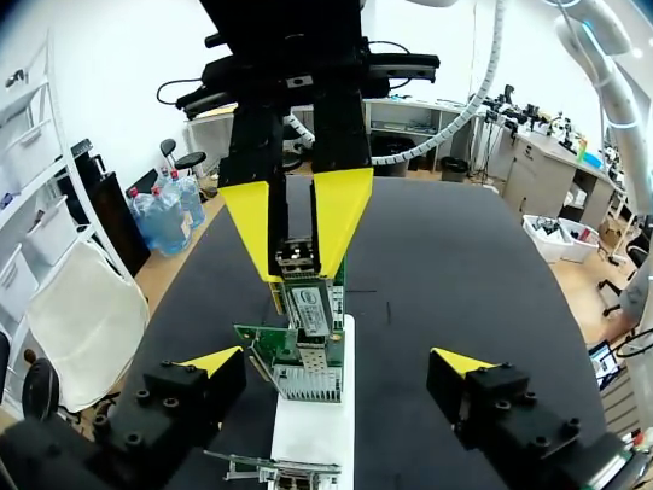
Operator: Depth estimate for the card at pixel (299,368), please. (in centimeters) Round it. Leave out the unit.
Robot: 16
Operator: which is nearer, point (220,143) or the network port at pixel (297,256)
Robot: network port at pixel (297,256)
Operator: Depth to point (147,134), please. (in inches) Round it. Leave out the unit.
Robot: 69
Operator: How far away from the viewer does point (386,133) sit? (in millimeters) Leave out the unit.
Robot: 2390
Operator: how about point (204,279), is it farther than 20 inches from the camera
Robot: Nope.
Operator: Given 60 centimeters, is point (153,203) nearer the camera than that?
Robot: Nope.
